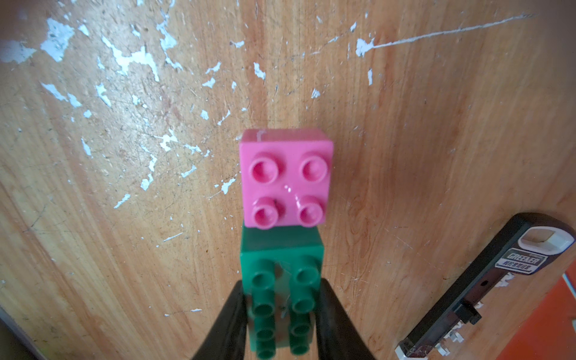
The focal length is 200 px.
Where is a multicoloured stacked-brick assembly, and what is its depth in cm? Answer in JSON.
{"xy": [285, 158], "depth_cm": 6.7}
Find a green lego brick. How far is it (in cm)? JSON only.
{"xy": [280, 253], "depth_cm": 7.3}
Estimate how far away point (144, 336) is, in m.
0.24
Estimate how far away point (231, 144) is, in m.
0.16
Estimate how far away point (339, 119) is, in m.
0.16
